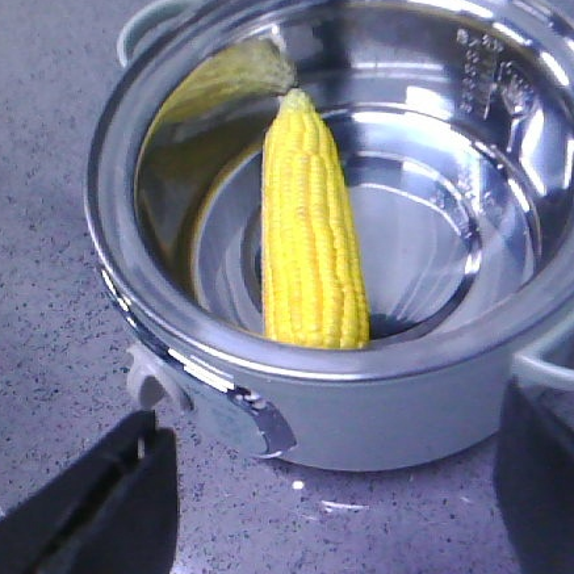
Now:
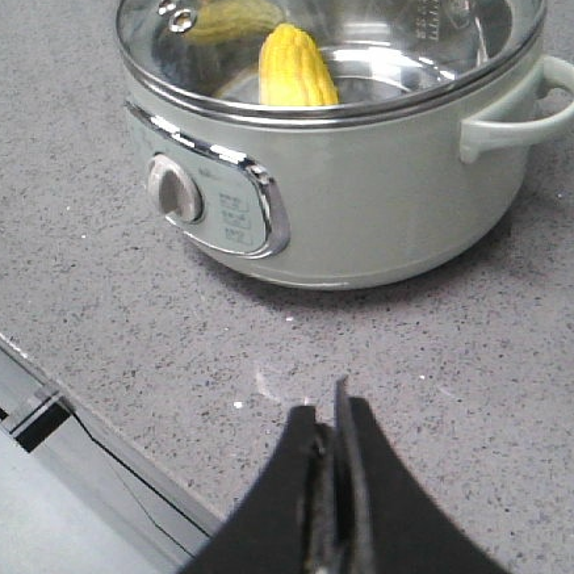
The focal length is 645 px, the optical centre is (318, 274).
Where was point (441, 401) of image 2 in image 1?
out of view
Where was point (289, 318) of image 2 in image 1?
[297, 484]
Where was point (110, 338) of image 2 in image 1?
hidden
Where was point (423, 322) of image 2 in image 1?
[451, 501]
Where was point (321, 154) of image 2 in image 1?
[334, 401]
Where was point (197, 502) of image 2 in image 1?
out of view
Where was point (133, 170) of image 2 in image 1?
hidden
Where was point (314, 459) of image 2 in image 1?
on the gripper
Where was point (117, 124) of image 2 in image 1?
hidden
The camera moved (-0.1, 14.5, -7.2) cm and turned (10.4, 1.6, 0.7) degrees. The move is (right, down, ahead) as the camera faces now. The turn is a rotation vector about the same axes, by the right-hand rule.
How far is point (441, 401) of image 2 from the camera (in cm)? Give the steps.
Same point in image 1: out of view, so can't triangulate
Depth by eye ~ 34.5 cm
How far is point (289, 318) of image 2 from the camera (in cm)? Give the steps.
Same point in image 1: (297, 484)
Lens distortion: small
Without the rotation = (297, 484) rotated by (-10.4, -1.6, -0.7) degrees = (280, 624)
Parallax in y = 624 - 318 = 306 px
Pixels from centre = 624 - 274 = 350 px
Depth = (focal length * move down - pixels from centre * move ahead) / parallax = (645 * 14.5 - 350 * (-7.2)) / 306 = (9352.5 - (-2520)) / 306 = 11872.5 / 306 = 38.8 cm
